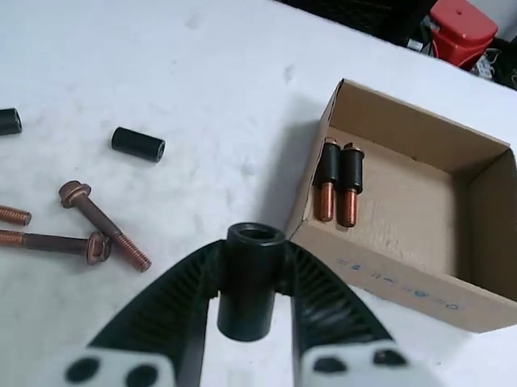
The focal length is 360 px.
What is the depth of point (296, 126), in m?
0.319
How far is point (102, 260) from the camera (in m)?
0.213
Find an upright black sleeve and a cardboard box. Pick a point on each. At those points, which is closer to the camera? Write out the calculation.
Upright black sleeve: pixel (251, 282), depth ≈ 11.6 cm
Cardboard box: pixel (404, 279), depth ≈ 22.5 cm
Compare the depths: 11.6 < 22.5
Closer: upright black sleeve
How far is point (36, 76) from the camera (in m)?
0.285
